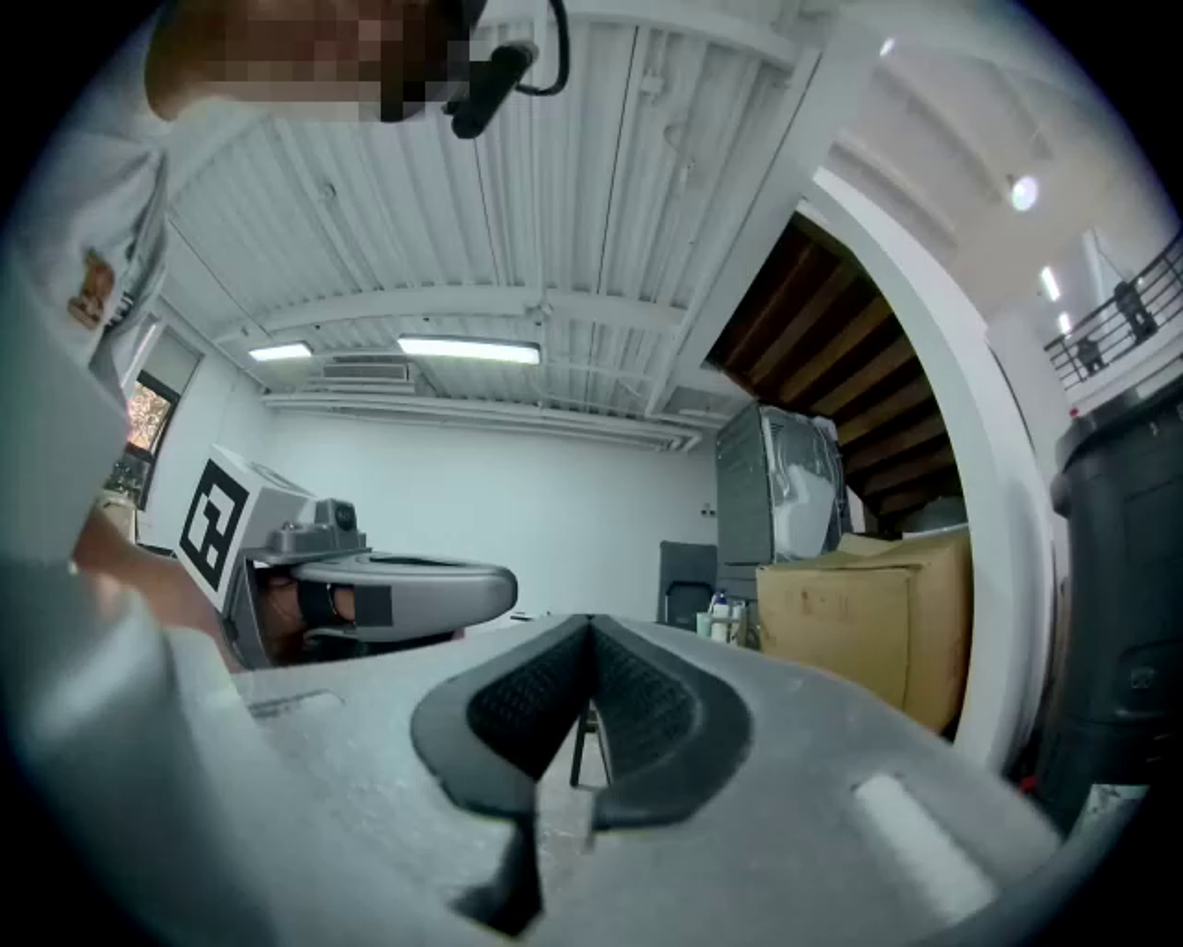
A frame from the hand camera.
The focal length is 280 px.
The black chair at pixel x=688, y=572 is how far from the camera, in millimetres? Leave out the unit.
2771
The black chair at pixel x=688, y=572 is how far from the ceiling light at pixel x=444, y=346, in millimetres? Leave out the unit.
3113
